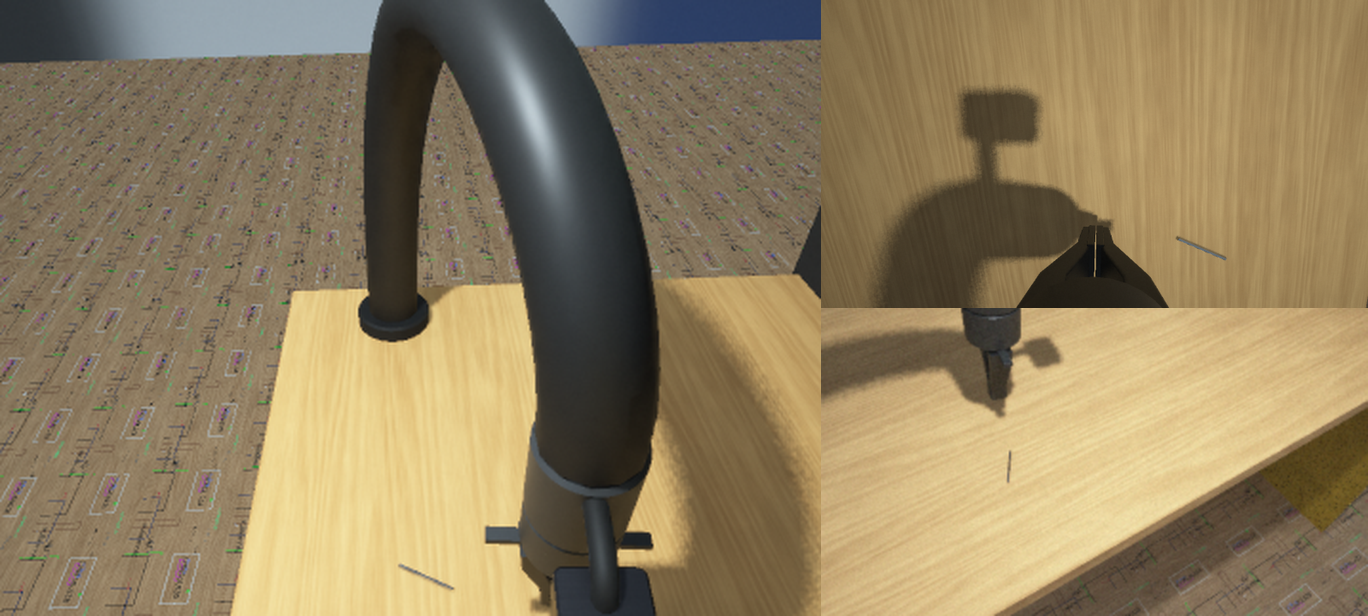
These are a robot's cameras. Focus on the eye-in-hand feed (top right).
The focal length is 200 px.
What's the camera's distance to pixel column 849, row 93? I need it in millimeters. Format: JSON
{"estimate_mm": 190}
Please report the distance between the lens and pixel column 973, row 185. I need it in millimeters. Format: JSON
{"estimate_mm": 199}
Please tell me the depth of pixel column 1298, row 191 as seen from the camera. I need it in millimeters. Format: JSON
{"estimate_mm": 184}
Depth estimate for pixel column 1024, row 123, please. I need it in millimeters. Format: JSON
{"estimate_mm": 186}
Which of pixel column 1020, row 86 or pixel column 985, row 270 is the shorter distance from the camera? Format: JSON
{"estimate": "pixel column 1020, row 86"}
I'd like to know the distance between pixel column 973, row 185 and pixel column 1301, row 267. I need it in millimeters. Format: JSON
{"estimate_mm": 331}
